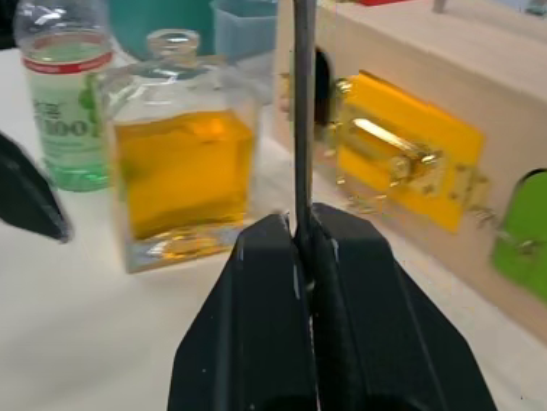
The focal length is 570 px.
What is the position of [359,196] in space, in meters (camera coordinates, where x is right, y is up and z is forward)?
(0.060, 0.007, 0.407)

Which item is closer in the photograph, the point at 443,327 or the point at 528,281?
the point at 443,327

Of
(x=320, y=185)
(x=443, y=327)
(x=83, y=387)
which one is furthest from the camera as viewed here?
(x=320, y=185)

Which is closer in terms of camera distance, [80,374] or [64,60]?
[80,374]

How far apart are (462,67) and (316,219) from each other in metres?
0.268

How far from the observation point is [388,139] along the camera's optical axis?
1.215 feet

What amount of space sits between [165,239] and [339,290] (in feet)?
0.954

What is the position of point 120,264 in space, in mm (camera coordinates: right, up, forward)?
(-98, -37, 361)

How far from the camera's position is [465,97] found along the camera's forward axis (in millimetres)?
325

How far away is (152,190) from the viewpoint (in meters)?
0.330

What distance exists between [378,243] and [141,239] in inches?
11.14

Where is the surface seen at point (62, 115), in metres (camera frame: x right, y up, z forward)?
(-0.145, 0.062, 0.384)

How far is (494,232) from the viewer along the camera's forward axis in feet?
1.087

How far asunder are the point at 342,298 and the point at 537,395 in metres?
0.277

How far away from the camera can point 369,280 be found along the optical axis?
7.3 cm

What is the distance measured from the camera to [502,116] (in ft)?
1.014

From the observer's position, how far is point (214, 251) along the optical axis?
371 millimetres

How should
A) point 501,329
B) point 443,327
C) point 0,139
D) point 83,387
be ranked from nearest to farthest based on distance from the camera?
point 443,327, point 0,139, point 83,387, point 501,329

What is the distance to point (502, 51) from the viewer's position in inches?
13.39

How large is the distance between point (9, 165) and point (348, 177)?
0.271 meters

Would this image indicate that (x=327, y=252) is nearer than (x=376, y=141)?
Yes

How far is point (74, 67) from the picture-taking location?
14.53 inches
